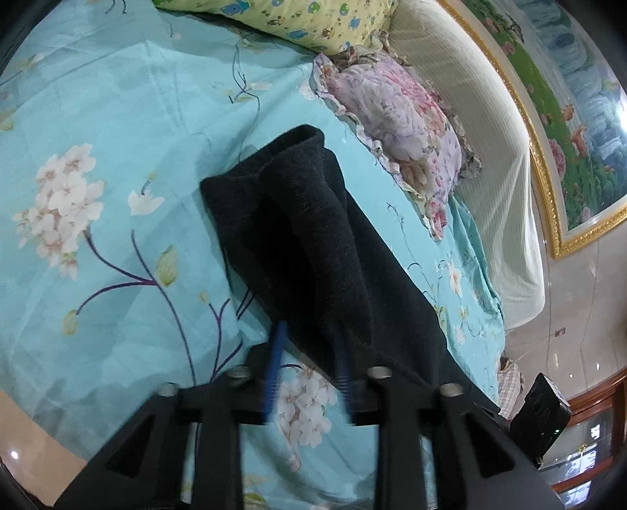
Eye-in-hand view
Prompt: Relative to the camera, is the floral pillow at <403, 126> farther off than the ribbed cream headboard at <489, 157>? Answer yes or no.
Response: no

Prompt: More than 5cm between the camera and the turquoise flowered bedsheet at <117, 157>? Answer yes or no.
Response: yes

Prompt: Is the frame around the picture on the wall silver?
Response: No, it is gold.

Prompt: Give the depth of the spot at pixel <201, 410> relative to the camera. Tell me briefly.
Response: Along the camera's viewing axis, the spot at pixel <201, 410> is 6.2cm out.

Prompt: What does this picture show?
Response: A robot gripper faces a dark piece of fabric lying on a bed with a flowered sheet and pillows, with a framed picture on the wall nearby.

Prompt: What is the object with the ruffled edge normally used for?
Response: It is a pillow, normally used for resting the head or for decoration.

